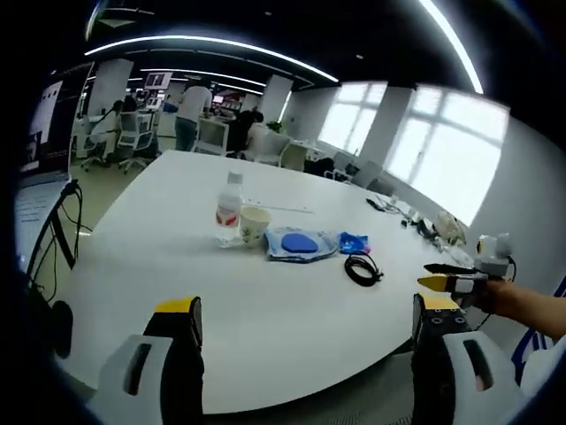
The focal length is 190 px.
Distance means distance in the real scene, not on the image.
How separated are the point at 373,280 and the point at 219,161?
36.93 inches

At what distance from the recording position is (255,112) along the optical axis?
7.003 feet

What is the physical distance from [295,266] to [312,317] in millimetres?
141

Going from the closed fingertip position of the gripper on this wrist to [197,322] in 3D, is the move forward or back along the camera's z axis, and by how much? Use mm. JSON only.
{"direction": "back", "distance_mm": 39}

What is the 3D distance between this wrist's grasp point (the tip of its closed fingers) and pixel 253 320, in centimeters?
20.9

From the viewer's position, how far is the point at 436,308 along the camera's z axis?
0.251ft

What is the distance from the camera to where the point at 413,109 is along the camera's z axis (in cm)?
226.5

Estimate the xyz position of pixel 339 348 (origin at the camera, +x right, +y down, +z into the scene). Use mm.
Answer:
(67, 231, 273)

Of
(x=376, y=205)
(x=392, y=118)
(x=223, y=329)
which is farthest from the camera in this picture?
(x=392, y=118)

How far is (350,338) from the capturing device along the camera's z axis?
29.9 cm

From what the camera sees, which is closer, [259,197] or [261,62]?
[259,197]

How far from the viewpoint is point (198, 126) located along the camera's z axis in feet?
5.933

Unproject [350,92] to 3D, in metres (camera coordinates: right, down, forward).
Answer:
(1.155, -2.977, 3.580)

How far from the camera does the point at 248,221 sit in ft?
1.315

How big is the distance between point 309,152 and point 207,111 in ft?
6.355

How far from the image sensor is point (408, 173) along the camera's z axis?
95.92 inches

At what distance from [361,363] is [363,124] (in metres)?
3.891

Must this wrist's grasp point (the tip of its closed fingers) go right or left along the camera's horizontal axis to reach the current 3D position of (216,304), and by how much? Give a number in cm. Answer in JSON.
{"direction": "left", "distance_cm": 14.4}

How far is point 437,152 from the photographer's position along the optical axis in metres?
2.005

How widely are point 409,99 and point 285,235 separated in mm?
3278

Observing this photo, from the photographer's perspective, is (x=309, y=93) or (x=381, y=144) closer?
(x=381, y=144)

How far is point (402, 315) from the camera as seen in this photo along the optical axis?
0.388 meters

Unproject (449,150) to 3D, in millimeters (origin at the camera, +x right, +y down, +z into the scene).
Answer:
(2019, -939, 1831)

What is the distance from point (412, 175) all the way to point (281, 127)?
2702mm

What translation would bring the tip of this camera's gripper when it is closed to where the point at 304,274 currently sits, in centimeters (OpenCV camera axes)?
(1.0, 7.8, 30.3)

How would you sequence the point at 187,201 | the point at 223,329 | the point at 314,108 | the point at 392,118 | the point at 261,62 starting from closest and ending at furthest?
the point at 223,329, the point at 187,201, the point at 392,118, the point at 261,62, the point at 314,108

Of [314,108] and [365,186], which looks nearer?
[365,186]
